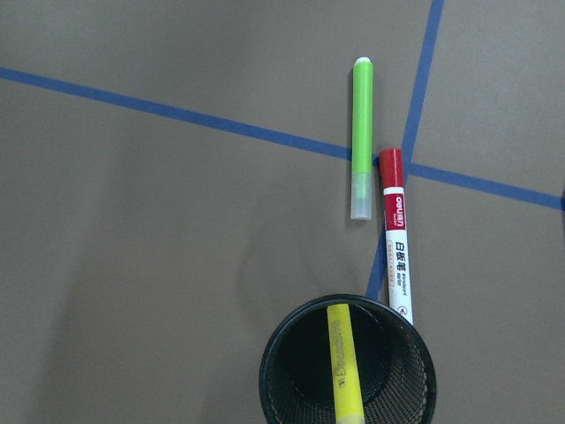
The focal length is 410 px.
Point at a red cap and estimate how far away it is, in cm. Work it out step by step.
Position in the image: (391, 156)
Opposite edges: (389, 148), (392, 186)
Size in pixels = sqrt((392 - 389)^2 + (186 - 148)^2) = 38 px
Actual size: about 3.0 cm
Distance = focal length * actual size / size in pixels = 410 * 3.0 / 38 = 32.4 cm
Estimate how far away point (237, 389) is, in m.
0.306
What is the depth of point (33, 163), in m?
0.348
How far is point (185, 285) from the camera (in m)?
0.322
